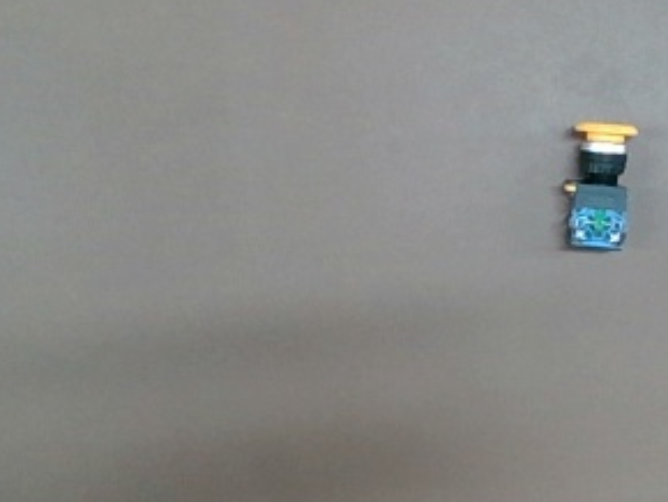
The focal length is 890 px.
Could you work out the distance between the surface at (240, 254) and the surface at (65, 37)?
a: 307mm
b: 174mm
b

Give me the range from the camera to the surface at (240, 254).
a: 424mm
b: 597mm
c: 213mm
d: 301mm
b

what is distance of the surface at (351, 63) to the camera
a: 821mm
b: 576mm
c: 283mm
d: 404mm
b

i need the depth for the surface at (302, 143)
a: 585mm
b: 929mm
a

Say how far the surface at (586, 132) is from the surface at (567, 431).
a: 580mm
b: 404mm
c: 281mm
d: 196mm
d

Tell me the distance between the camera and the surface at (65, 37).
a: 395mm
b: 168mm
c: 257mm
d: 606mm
d

